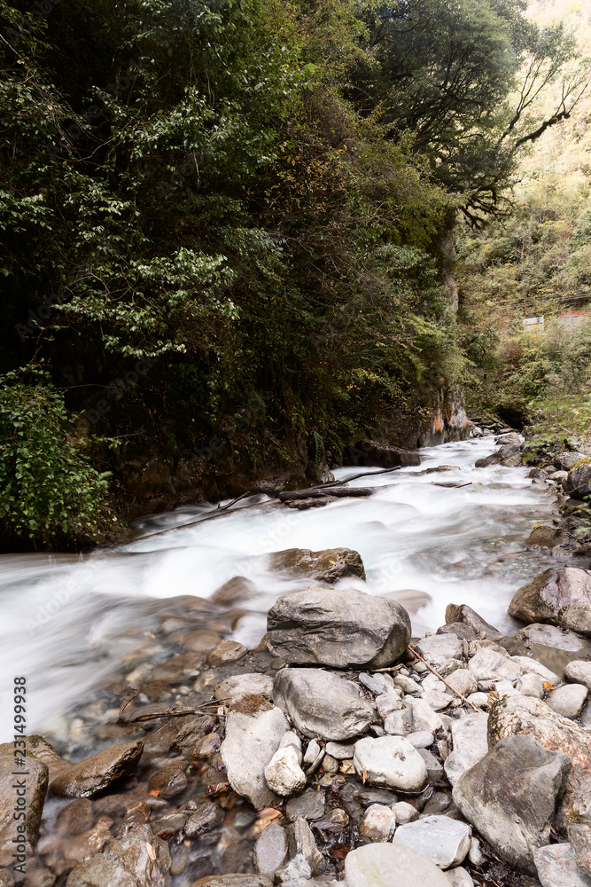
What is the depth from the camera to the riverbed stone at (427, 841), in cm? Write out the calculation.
Opposite edges: (399, 826), (463, 860)
Physical span across the view ~ 29.4 cm
Span in pixels = sqrt((463 - 399)**2 + (860 - 826)**2) = 72 px
Focal length ~ 420 px
Depth = focal length * physical span / span in pixels = 420 * 29.4 / 72 = 171.5 cm
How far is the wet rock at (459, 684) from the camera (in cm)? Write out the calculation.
Opposite edges: (453, 671), (468, 695)
Physical span across the view ~ 18.7 cm
Span in pixels = sqrt((468 - 453)**2 + (695 - 671)**2) = 28 px
Depth = focal length * physical span / span in pixels = 420 * 18.7 / 28 = 280.5 cm
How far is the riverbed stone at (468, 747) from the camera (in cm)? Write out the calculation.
Opposite edges: (468, 714), (453, 784)
Physical span across the view ~ 36.9 cm
Span in pixels = sqrt((468 - 453)**2 + (784 - 714)**2) = 72 px
Depth = focal length * physical span / span in pixels = 420 * 36.9 / 72 = 215.2 cm
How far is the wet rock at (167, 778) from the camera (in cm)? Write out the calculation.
Opposite edges: (149, 781), (187, 781)
Physical span across the view ~ 20.8 cm
Span in pixels = 187 - 149 = 38 px
Depth = focal length * physical span / span in pixels = 420 * 20.8 / 38 = 229.9 cm
